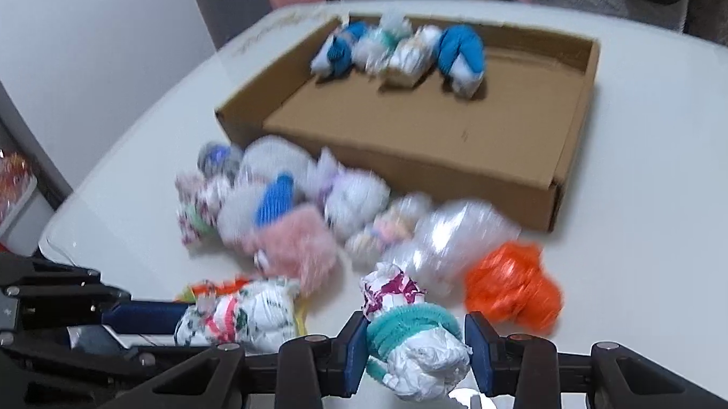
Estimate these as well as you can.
Q1. How much distance separates the camera from the pink fluffy toy?
A1. I'd estimate 22.7 cm.

Q2. What gripper opening do I need for the pink fluffy toy?
A2. Somewhere near 4.9 cm.

Q3. Measure how far the pink fluffy toy at (296,247) and the cardboard box at (504,148) are from each other.
A3. It's about 18.1 cm.

